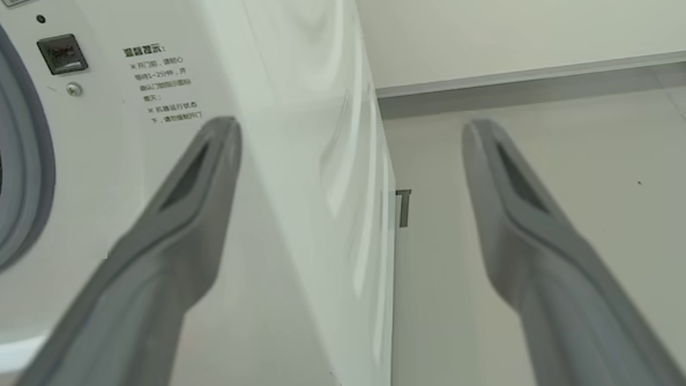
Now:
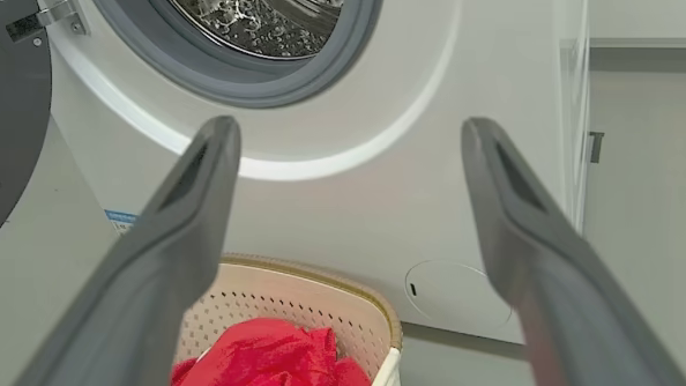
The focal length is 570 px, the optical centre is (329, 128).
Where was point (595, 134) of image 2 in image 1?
[402, 193]
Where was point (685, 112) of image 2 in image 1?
hidden
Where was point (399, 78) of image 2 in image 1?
[103, 236]
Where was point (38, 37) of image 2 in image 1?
out of view
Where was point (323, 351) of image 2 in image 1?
out of view
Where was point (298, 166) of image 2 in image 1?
[15, 350]
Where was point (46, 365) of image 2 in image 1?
on the gripper
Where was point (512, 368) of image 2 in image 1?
out of view
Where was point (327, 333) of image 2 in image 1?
out of view
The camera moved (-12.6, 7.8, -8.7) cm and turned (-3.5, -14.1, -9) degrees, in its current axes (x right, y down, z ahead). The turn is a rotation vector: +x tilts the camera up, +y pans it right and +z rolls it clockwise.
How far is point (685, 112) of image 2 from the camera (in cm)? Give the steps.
In image 1: hidden, so can't triangulate
Depth by eye ≈ 95.8 cm
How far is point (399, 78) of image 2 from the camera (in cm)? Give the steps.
In image 1: (103, 236)
Lens distortion: small
Corrected for the turn = (103, 236) rotated by (3.5, 14.1, 9) degrees = (244, 171)
Shift in x = 244 - 399 = -155 px
Pixels from centre = 244 - 329 = -85 px
Depth = (focal length × move right - pixels from centre × move ahead) / shift = (570 × (-12.6) - (-85) × (-8.7)) / (-155) = (-7182 - 739.5) / (-155) = -7921.5 / (-155) = 51.1 cm
